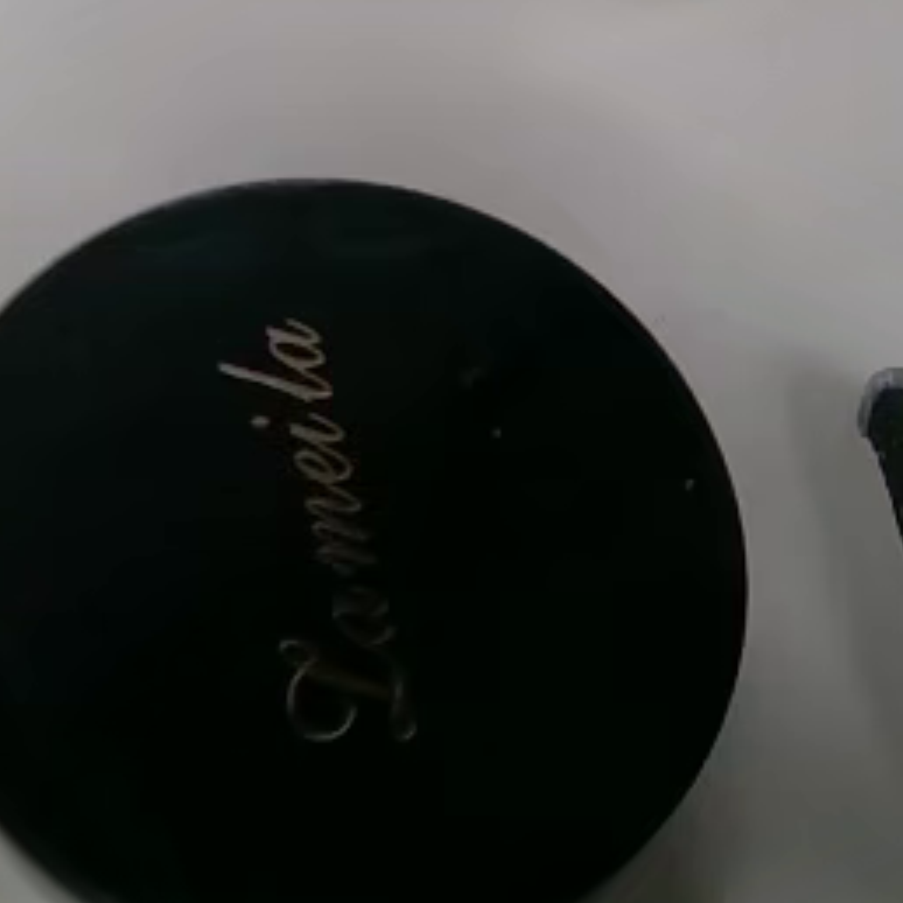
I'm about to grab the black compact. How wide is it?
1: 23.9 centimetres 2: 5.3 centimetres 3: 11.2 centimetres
2
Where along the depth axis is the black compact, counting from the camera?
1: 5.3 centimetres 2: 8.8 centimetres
2
